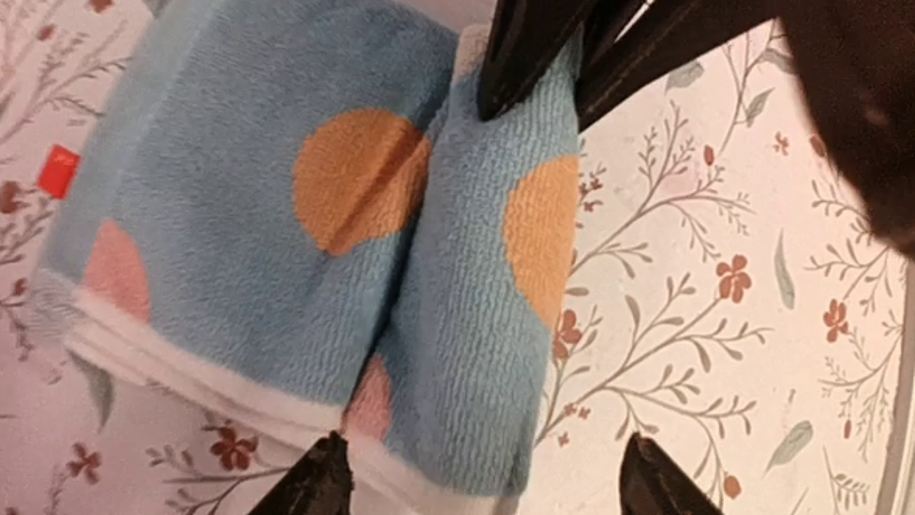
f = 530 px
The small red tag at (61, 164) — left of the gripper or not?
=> yes
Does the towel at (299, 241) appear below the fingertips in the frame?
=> no
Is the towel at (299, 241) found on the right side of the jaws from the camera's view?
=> no
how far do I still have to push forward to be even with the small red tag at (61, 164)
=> 62 mm
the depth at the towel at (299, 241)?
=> 138 mm
